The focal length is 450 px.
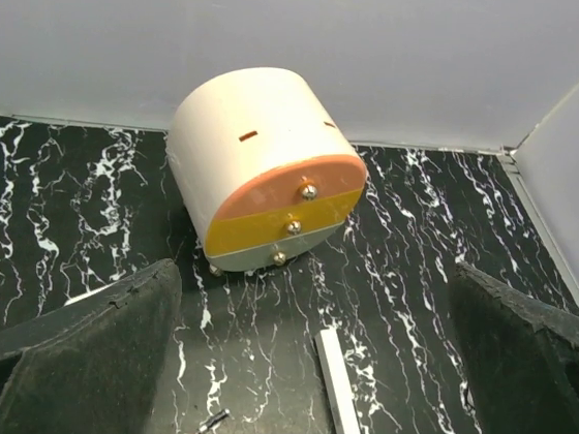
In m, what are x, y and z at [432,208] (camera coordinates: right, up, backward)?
(0.290, 0.018, -0.886)

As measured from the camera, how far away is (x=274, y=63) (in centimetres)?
77.0

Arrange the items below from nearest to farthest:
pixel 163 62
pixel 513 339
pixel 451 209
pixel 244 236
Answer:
pixel 513 339
pixel 244 236
pixel 163 62
pixel 451 209

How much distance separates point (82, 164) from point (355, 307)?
0.489 meters

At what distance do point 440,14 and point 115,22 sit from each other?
20.57 inches

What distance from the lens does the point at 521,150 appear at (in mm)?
1079

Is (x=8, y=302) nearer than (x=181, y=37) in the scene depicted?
Yes

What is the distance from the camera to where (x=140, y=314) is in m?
0.120

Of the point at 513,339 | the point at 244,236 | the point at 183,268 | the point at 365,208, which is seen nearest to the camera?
the point at 513,339

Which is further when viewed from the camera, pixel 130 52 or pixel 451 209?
pixel 451 209

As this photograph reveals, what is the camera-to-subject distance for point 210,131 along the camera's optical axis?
1.785 ft

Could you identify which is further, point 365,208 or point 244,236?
point 365,208

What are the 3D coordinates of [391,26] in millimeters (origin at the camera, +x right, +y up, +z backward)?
(174, 325, -748)

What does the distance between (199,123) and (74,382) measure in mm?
497

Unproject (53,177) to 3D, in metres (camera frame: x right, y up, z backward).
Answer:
(-0.359, 0.061, -0.703)

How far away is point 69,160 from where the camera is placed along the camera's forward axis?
72.7 cm

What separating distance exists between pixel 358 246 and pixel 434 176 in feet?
0.946

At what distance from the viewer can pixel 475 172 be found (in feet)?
3.259

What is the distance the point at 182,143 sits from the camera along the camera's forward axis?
584 millimetres

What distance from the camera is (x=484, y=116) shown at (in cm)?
97.2

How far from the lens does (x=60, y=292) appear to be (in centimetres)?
60.0

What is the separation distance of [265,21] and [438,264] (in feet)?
1.691

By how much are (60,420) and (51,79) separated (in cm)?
76.8
